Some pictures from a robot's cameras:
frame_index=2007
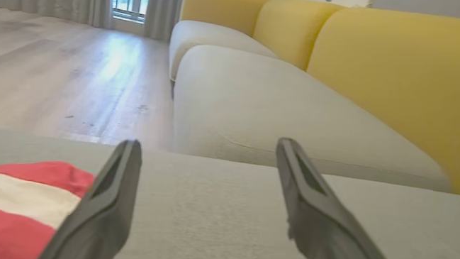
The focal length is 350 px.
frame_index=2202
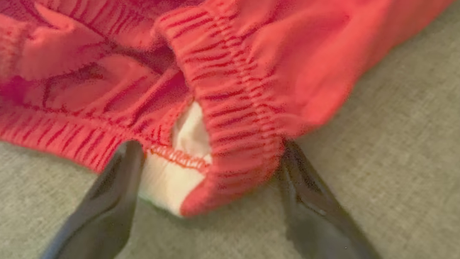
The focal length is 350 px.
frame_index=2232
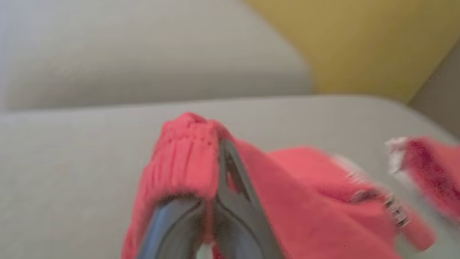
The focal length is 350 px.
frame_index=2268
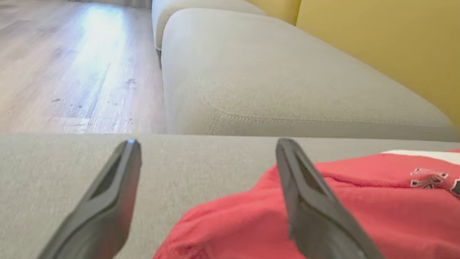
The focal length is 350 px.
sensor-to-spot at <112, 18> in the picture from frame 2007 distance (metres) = 3.52
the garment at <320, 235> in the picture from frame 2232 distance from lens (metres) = 0.15
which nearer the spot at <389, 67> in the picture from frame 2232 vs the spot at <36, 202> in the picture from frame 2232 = spot at <36, 202> in the picture from frame 2232
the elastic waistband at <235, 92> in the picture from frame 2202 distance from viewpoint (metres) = 0.09
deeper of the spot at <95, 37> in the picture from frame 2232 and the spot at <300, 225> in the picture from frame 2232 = spot at <95, 37> in the picture from frame 2232
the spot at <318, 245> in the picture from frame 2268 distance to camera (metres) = 0.08
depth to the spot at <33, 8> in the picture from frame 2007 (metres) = 3.33
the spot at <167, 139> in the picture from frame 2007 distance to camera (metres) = 1.40
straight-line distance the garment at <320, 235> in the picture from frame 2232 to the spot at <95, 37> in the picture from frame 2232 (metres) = 0.45
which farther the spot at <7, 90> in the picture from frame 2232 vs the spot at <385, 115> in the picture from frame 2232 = spot at <385, 115> in the picture from frame 2232
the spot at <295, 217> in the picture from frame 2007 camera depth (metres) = 0.09
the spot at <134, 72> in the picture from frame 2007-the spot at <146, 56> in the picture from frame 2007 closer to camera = spot at <134, 72> in the picture from frame 2007
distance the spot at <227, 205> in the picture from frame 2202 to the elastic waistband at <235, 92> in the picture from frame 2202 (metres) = 0.03
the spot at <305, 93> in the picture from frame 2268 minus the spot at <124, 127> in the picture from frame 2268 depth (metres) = -0.50
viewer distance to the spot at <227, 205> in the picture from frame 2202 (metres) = 0.10
